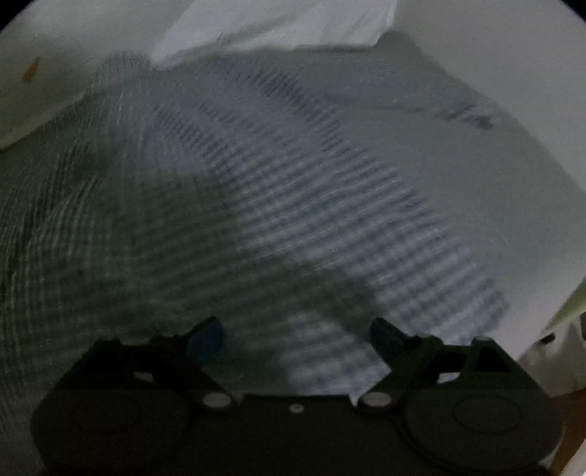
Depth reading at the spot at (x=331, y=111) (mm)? 328 millimetres
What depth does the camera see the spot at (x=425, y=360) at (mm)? 76 millimetres
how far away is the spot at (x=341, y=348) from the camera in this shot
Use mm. 159 millimetres
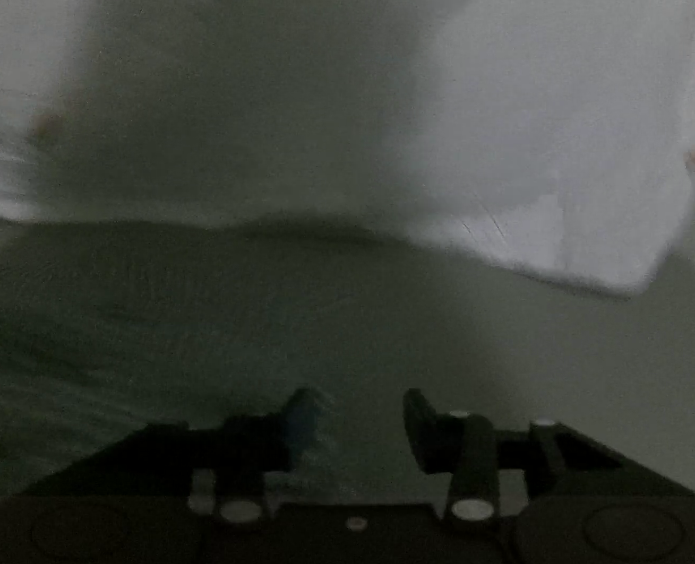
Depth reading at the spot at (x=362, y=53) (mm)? 338 millimetres
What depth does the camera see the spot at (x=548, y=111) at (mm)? 353 millimetres
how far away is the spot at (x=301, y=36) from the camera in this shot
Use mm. 325 millimetres
